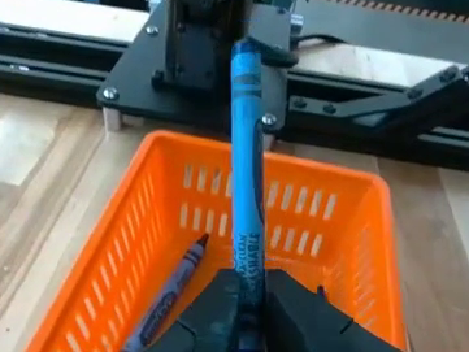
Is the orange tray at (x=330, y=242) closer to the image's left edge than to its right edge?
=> no
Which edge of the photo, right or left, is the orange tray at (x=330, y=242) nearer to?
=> right
